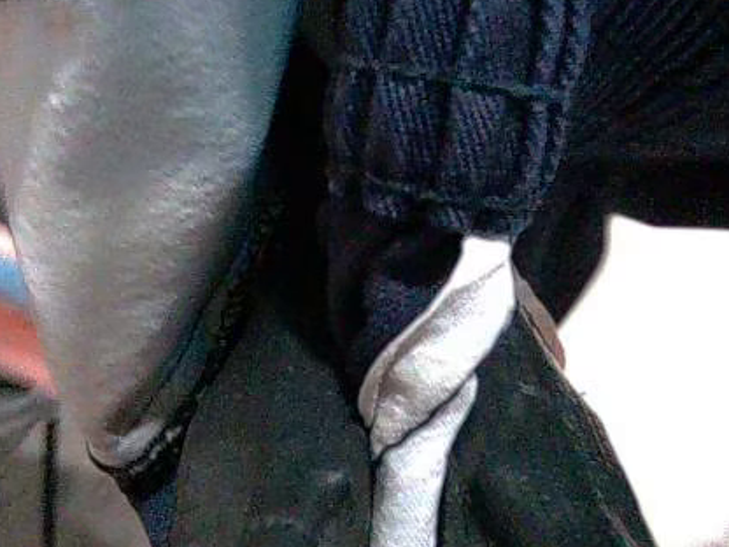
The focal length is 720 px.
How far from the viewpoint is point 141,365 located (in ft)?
0.252

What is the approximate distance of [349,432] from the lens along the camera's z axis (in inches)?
2.42

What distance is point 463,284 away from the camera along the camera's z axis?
2.39 inches

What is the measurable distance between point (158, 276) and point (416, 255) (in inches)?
1.04

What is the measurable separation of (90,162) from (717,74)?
67 millimetres

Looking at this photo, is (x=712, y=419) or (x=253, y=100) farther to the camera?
(x=712, y=419)

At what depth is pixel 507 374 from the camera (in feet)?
0.208

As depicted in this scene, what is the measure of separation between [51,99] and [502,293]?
4.2 centimetres

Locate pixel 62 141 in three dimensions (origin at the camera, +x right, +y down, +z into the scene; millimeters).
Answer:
(-26, -11, 60)

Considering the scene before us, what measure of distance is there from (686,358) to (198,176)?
2.518 ft

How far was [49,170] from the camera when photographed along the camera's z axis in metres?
0.061

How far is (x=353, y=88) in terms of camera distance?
0.060 meters

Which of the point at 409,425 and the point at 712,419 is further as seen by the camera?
the point at 712,419

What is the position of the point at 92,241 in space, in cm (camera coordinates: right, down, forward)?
(-2.6, -0.3, 6.6)

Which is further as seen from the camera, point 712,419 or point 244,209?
point 712,419

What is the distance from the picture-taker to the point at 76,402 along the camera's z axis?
7.9 cm

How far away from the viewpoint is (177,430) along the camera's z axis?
8.2 centimetres

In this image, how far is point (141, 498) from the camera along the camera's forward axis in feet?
0.276

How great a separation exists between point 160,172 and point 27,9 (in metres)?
0.017

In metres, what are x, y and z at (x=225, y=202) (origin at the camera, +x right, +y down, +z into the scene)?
(-0.013, -0.007, 0.068)

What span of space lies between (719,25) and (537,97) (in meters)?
0.031
